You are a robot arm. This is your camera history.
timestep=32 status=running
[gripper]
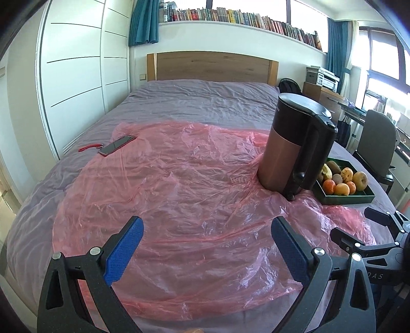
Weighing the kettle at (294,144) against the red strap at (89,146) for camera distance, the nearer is the kettle.
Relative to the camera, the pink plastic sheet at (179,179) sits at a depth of 0.38 meters.
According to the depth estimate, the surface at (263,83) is 1.49 meters from the camera.
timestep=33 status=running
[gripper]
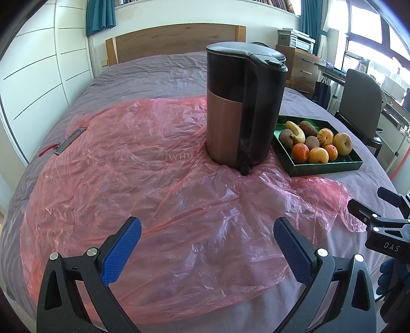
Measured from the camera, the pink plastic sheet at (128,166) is 0.30 meters away.
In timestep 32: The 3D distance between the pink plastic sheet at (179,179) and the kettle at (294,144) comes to 0.28 meters.
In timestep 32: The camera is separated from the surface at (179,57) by 1.43 meters.
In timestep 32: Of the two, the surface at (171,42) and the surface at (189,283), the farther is the surface at (171,42).
